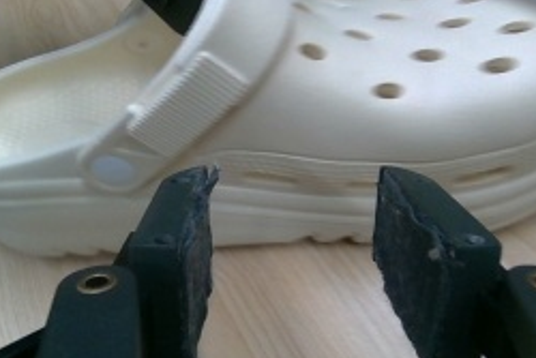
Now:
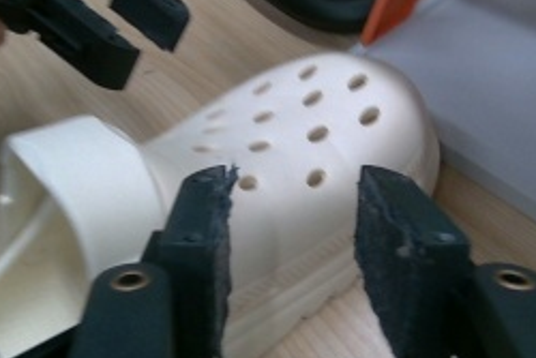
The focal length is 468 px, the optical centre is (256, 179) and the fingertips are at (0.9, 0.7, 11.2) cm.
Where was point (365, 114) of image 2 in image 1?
[496, 61]
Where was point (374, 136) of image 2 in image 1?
[490, 86]
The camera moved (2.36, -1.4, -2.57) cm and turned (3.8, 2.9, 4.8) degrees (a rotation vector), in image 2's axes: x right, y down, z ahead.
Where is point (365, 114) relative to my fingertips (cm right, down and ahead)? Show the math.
Same point in image 1: (496, 61)
Lens distortion: small
With the camera's turn undone = (496, 61) rotated by (-3.8, -2.9, -4.8) degrees = (455, 78)
Disparity in x = 455 - 365 = 90 px
Pixels from centre = 455 - 256 = 199 px
Depth = (focal length * move right - pixels from centre * move ahead) / disparity = (468 * 2.36 - 199 * (-2.57)) / 90 = (1104.48 - (-511.43)) / 90 = 1615.91 / 90 = 18.0 cm
Right of the camera = (x - centre x) * depth / focal length = (365 - 256) * 18.0 / 468 = 4.2 cm
Down from the camera = (y - centre y) * depth / focal length = (114 - 179) * 18.0 / 468 = -2.5 cm
Offset = (right, down, depth) - fingertips = (4.2, -2.5, 18.0) - (0.9, 0.7, 11.2) = (3.3, -3.2, 6.8) cm
Between the fingers? no
